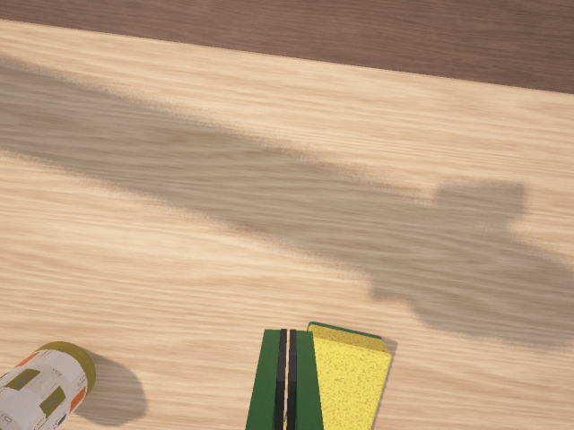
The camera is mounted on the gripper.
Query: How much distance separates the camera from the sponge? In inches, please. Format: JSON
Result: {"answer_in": 12.1}
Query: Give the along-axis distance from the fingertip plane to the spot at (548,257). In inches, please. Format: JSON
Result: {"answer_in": 7.6}
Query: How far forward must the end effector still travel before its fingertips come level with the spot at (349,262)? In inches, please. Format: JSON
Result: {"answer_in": 7.4}
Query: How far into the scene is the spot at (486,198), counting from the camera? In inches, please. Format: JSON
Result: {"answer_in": 12.7}
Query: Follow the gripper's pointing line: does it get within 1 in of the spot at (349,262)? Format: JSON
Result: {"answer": false}
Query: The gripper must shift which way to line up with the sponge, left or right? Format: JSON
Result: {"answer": "right"}
